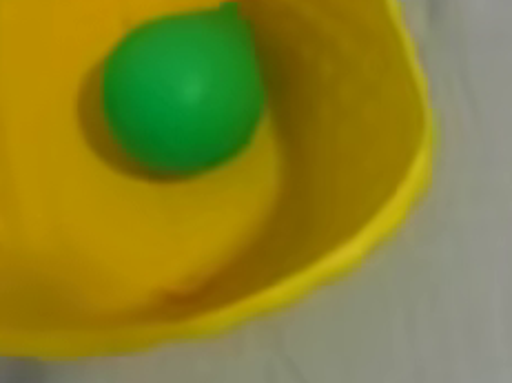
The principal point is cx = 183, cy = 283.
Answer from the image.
### How is the pear positioned relative to the camera? Give its x, y, z in inches, where the axes are x right, y down, z forward.
0.0, -3.0, 13.3

